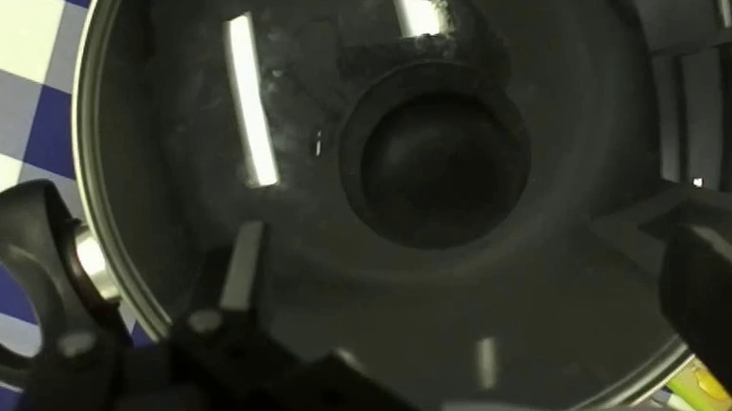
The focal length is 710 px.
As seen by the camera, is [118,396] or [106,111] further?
[106,111]

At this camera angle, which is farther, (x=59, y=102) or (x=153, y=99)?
(x=59, y=102)

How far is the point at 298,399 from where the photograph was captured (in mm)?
91

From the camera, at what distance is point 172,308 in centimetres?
27.1

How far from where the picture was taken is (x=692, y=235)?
0.506 feet

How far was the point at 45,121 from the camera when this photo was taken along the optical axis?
35.8 centimetres

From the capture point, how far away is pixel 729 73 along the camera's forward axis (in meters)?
0.250

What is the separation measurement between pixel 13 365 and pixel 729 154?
10.90 inches

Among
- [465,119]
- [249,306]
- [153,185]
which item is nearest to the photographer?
[249,306]

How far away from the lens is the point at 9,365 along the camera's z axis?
0.894 ft

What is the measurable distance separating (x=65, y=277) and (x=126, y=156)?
53 millimetres

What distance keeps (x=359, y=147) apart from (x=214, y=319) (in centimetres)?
10.5

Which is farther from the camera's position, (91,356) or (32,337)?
(32,337)

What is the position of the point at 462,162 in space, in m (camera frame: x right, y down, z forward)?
(0.027, -0.012, 0.204)

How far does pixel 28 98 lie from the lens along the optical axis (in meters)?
0.355

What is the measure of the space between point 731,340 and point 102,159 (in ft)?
0.681

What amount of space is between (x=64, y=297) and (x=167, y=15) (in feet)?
0.377

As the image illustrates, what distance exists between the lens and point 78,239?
0.903 ft

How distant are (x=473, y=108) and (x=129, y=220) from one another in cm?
14.0

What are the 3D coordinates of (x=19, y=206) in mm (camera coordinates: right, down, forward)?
(-133, 0, 267)

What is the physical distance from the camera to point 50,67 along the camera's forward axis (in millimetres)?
351

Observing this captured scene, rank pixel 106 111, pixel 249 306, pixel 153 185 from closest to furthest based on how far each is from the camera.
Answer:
pixel 249 306, pixel 106 111, pixel 153 185

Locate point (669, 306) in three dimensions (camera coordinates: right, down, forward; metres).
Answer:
(0.068, 0.022, 0.164)
